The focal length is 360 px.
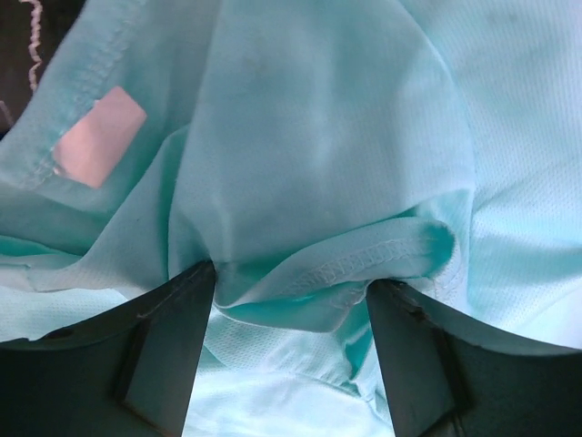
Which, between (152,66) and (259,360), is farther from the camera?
(259,360)

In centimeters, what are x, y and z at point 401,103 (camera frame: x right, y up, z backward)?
(3.4, 3.7, -10.9)

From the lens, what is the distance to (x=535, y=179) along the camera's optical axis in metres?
0.122

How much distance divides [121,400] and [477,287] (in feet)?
0.438

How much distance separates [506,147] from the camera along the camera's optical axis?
11.8 centimetres

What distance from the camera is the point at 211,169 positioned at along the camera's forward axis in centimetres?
11.9

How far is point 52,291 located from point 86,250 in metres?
0.022

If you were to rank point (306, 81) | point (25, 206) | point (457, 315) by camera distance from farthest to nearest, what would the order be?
point (25, 206)
point (306, 81)
point (457, 315)

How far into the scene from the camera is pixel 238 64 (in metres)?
0.109

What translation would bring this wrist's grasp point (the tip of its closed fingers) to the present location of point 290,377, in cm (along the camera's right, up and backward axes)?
(0.1, -5.8, -2.6)

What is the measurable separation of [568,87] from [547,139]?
0.016 metres

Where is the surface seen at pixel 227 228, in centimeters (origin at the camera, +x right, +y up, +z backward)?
(-2.3, -0.3, -12.7)

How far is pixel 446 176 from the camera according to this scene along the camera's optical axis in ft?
0.392

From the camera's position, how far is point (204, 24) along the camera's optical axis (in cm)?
10.6

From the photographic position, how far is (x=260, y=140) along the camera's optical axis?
0.381 ft

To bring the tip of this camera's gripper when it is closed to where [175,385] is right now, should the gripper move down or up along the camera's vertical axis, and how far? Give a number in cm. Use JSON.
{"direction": "down", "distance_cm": 2.6}

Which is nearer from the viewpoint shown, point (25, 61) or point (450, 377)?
point (450, 377)

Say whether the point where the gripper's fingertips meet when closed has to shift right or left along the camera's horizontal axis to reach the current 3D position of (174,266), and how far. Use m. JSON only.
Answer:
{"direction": "left", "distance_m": 0.043}

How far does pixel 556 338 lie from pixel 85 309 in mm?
216

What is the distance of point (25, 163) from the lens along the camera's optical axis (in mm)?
118

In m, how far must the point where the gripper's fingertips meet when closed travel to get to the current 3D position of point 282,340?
0.033

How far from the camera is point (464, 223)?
12.7cm

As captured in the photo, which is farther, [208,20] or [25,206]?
[25,206]

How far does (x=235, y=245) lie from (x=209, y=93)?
2.08 inches

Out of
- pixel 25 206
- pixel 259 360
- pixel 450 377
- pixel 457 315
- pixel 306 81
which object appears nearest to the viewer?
pixel 450 377

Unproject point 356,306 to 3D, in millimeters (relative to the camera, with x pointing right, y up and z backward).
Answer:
(27, -35, -148)

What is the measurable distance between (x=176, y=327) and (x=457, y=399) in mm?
72
